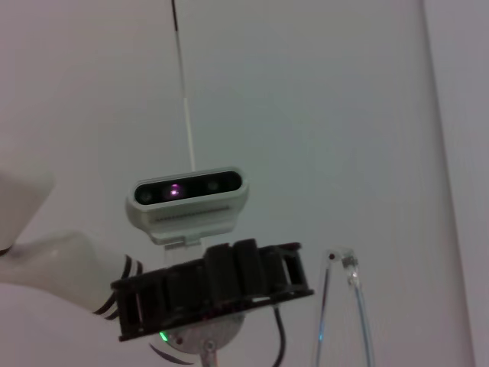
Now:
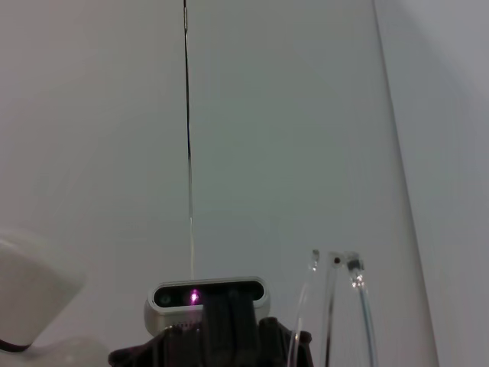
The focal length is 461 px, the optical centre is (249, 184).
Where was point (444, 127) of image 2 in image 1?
out of view
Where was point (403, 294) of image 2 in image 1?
[424, 167]
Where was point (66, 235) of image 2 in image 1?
[54, 126]
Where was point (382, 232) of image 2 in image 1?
[404, 100]
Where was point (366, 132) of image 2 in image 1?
out of view
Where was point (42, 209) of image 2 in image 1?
[23, 99]
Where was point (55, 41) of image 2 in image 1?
out of view
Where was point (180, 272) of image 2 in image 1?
[181, 159]
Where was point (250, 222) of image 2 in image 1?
[254, 100]
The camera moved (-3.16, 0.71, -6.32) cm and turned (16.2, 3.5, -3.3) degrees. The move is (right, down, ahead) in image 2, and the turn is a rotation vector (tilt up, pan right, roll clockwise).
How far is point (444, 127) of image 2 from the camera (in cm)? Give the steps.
Match in image 1: out of view, so can't triangulate
Depth by eye ≈ 68.7 cm
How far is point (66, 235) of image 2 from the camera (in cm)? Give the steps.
Match in image 1: (54, 126)
Lens distortion: small
Corrected for the turn = (54, 126) rotated by (-16.2, -3.5, 3.3) degrees = (20, 245)
Disparity in x = 20 − 66 = -46 px
Pixels from centre = 20 − 249 = -229 px
Depth = (focal length × move right − pixels from centre × move ahead) ÷ disparity = (461 × (-3.16) − (-229) × (-6.32)) ÷ (-46) = (-1456.76 − 1447.28) ÷ (-46) = -2904.04 ÷ (-46) = 63.1 cm
